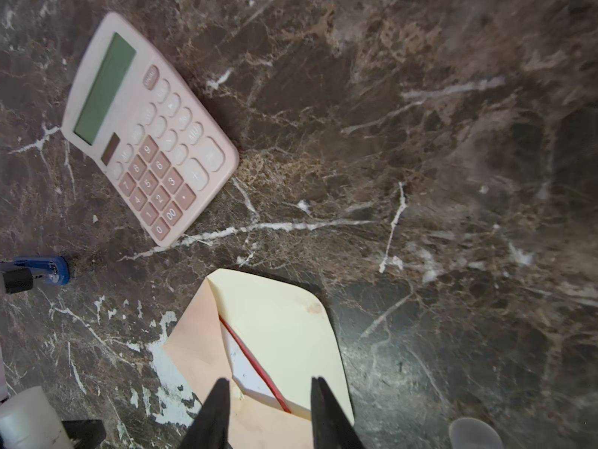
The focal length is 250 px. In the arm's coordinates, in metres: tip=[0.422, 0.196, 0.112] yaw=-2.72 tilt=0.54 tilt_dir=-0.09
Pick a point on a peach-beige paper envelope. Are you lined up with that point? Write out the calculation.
Peach-beige paper envelope: at (274, 315)
Where the gripper would land: (329, 271)
Offset right in the picture ≈ -0.042 m
Offset up in the picture ≈ -0.042 m
Picture right, in the arm's axes = (cos(yaw), sin(yaw)) = (cos(-2.72), sin(-2.72)) = (-0.912, -0.409)
Picture up, in the arm's axes = (-sin(yaw), cos(yaw)) = (0.409, -0.912)
Move = offset right · picture right + offset up · picture up = -0.042 · (-0.912, -0.409) + (-0.042) · (0.409, -0.912) = (0.021, 0.055) m
Target = tip + move = (0.422, 0.196) + (0.021, 0.055) = (0.443, 0.251) m
Length of the move = √(0.021² + 0.055²) = 0.059 m
Lined up (within 0.02 m)? 0.059 ≥ 0.02, so no
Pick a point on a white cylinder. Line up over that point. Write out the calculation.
White cylinder: at (27, 421)
Where the gripper would land: (329, 271)
Offset right in the picture ≈ -0.151 m
Offset up in the picture ≈ -0.074 m
Picture right, in the arm's axes = (cos(yaw), sin(yaw)) = (cos(-2.72), sin(-2.72)) = (-0.912, -0.409)
Picture up, in the arm's axes = (-sin(yaw), cos(yaw)) = (0.409, -0.912)
Move = offset right · picture right + offset up · picture up = -0.151 · (-0.912, -0.409) + (-0.074) · (0.409, -0.912) = (0.107, 0.129) m
Target = tip + move = (0.422, 0.196) + (0.107, 0.129) = (0.529, 0.325) m
Length of the move = √(0.107² + 0.129²) = 0.168 m
Lined up to begin with (within 0.02 m)? 0.168 ≥ 0.02, so no
